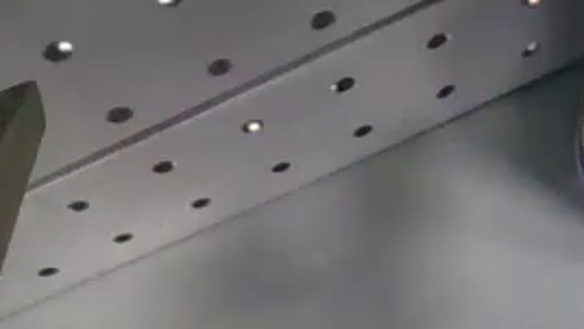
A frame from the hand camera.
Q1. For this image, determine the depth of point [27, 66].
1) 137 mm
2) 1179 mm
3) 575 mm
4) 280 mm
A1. 1

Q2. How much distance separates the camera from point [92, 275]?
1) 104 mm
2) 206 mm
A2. 2

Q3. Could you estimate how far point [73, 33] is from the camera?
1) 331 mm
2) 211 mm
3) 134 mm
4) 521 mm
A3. 3

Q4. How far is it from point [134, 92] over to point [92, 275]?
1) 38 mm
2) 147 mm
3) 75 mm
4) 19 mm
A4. 3

